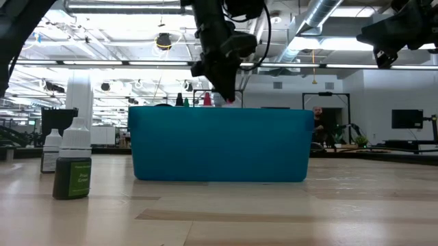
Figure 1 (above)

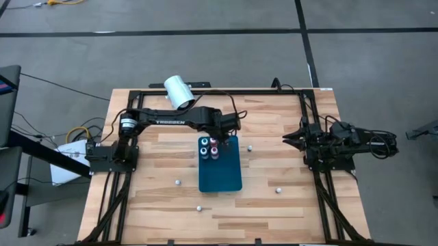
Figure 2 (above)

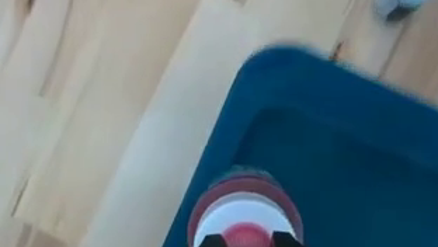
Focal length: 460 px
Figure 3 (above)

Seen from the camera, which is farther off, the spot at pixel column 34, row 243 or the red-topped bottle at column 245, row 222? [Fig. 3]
spot at pixel column 34, row 243
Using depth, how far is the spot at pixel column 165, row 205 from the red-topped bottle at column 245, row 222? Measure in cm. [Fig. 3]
11.6
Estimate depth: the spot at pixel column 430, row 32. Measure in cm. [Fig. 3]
23.3
